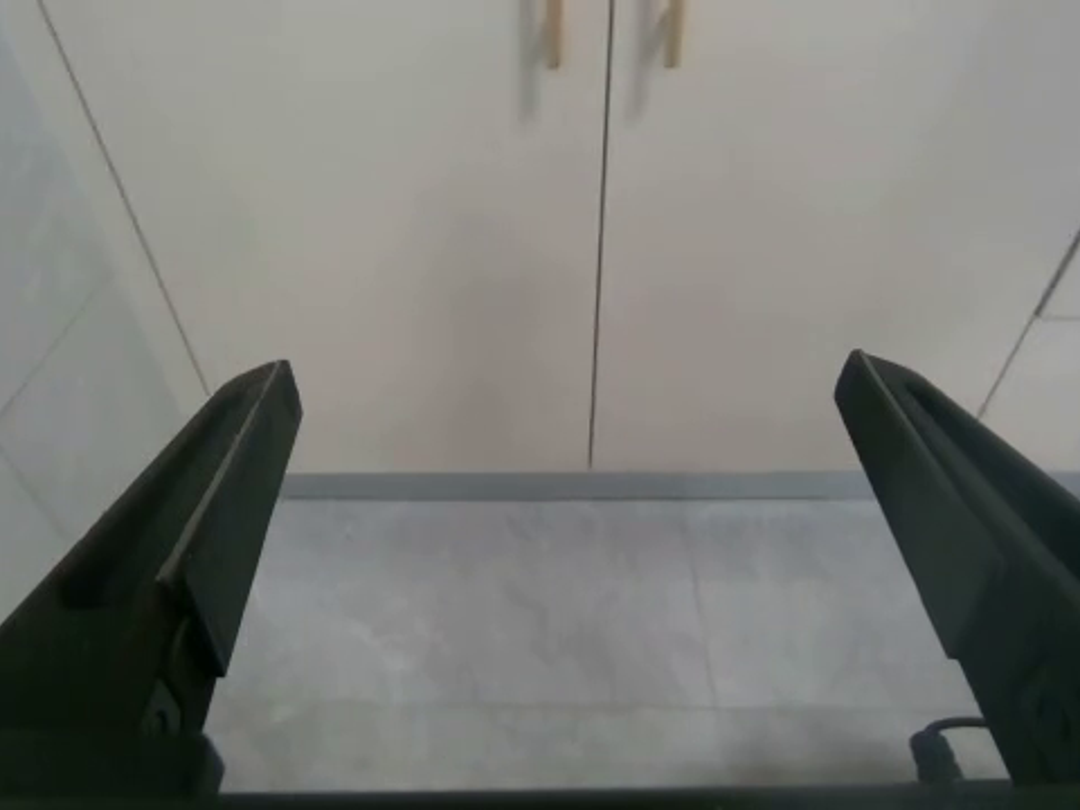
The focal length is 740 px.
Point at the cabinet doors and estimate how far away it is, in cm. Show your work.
Location: (475, 226)
Opposite edges: (147, 235), (597, 235)
Span in the image = 597 − 147 = 450 px
Real span ≈ 34.7 cm
Depth = focal length × real span / span in the image = 740 × 34.7 / 450 = 57.1 cm
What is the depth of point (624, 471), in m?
0.753
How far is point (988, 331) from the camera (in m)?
0.632
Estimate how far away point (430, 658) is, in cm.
72.6
